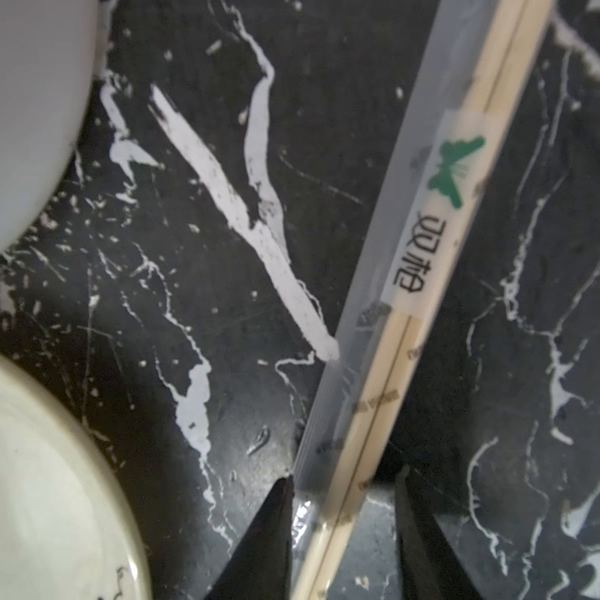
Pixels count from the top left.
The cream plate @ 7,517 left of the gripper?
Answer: Yes
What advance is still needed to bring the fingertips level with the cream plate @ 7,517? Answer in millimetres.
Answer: 9
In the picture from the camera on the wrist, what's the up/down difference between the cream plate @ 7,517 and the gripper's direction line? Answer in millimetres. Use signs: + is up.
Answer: -24
